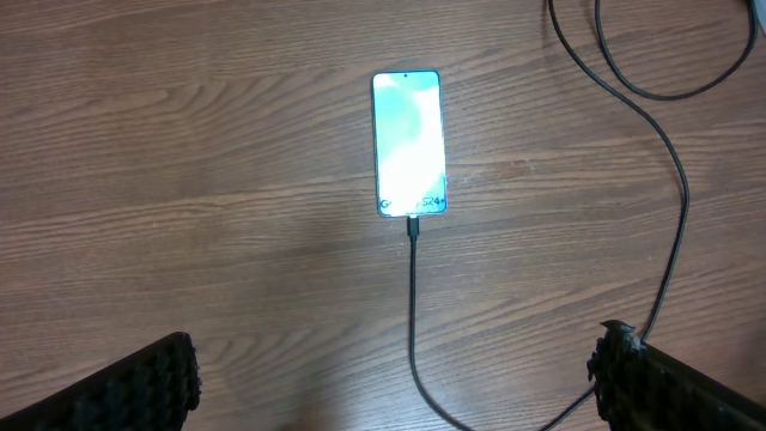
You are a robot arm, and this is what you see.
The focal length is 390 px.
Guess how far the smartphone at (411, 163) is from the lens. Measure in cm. Approximately 42.6 cm.
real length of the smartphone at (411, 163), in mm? It comes to about 159 mm.
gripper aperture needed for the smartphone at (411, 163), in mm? roughly 75 mm
